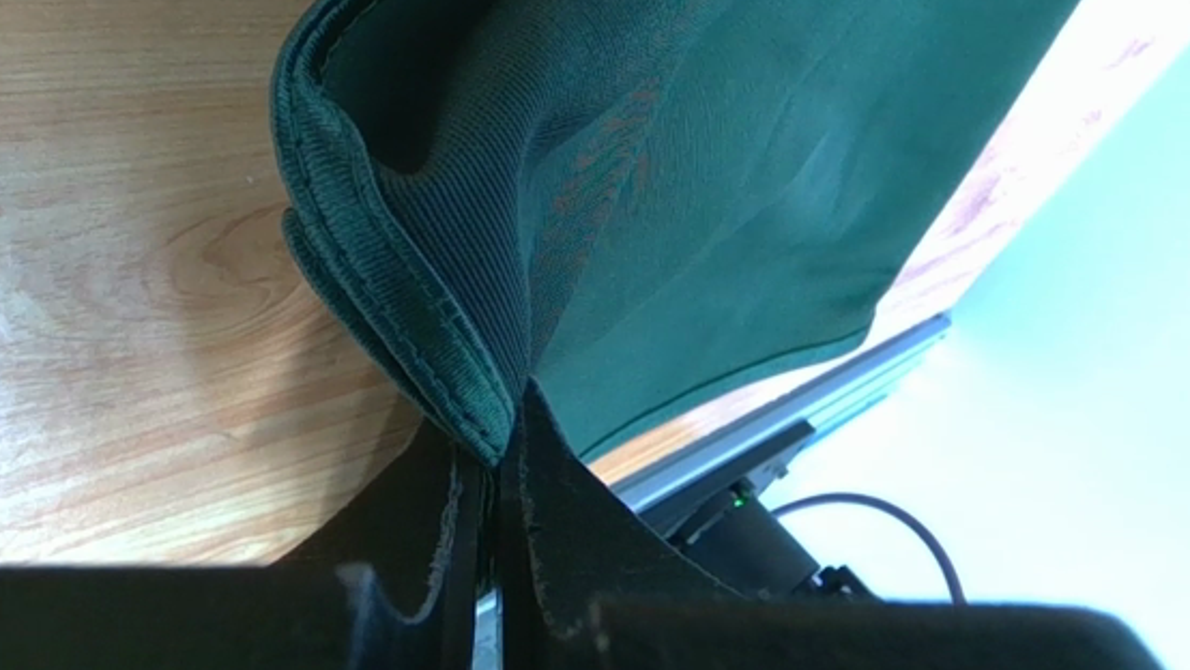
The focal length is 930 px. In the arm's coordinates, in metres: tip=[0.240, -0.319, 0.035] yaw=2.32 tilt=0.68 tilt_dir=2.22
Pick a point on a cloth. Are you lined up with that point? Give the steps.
Cloth: at (752, 76)
Going straight down, the gripper lands at: (388, 271)
Offset right in the image ≈ 0.089 m
Offset up in the image ≈ -0.001 m
Image right, in the arm's axes = (cos(yaw), sin(yaw)) = (cos(2.32), sin(2.32)) = (-0.681, 0.732)
Image up, in the arm's axes = (-sin(yaw), cos(yaw)) = (-0.732, -0.681)
Move = offset right * image right + offset up * image up = 0.089 * (-0.681, 0.732) + (-0.001) * (-0.732, -0.681) = (-0.060, 0.066) m
Goal = tip + move = (0.240, -0.319) + (-0.060, 0.066) = (0.180, -0.253) m
Length of the move = sqrt((-0.060)^2 + 0.066^2) = 0.089 m
Lined up (within 0.02 m)? 0.089 >= 0.02, so no
